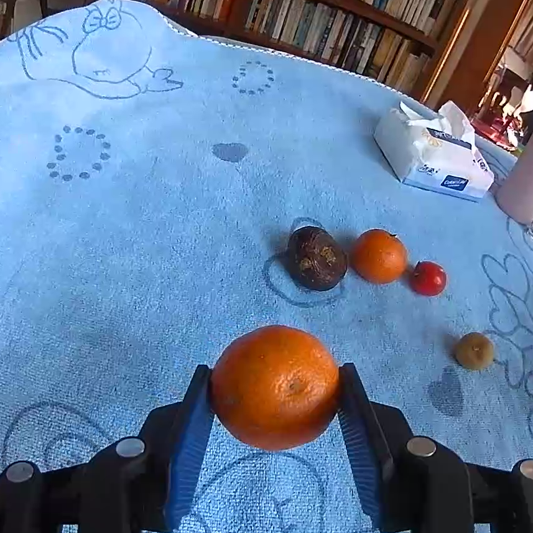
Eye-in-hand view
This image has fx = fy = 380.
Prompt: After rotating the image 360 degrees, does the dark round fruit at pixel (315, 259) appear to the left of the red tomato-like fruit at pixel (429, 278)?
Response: Yes.

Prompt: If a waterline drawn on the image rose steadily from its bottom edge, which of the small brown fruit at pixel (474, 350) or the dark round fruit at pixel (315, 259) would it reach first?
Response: The small brown fruit.

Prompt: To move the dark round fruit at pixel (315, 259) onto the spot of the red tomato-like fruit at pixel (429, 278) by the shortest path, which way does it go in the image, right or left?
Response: Right.

